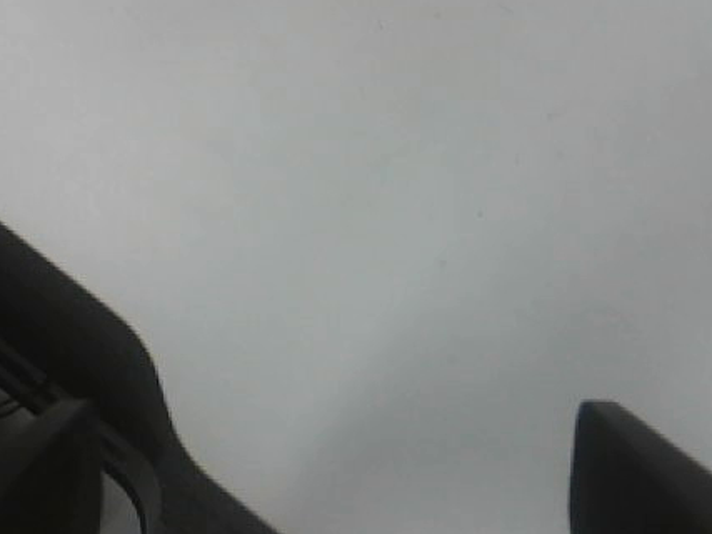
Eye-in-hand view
Prompt: Camera-to-spot at pixel [332, 351] range? A rough figure will do.
Response: 31 cm

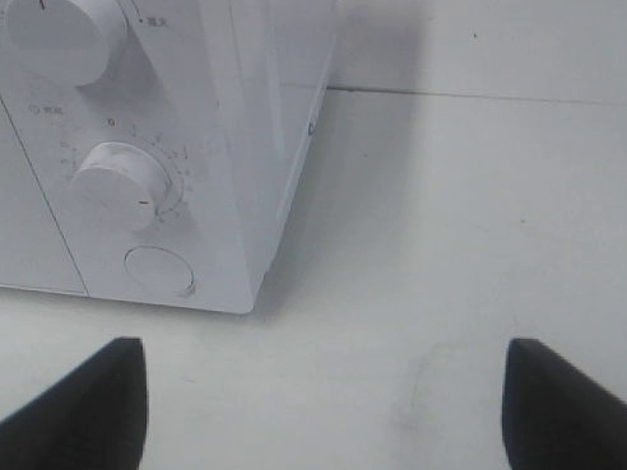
Prompt: Camera-to-spot at pixel [237, 426] range? A rough figure will do.
Response: 31 cm

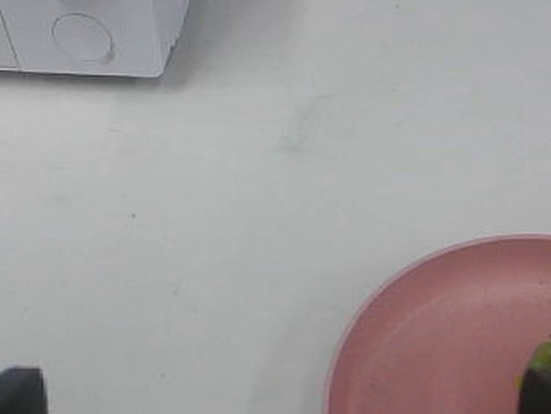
Prompt: Camera-to-spot at pixel [34, 221] range? A rough figure will do.
Response: 47 cm

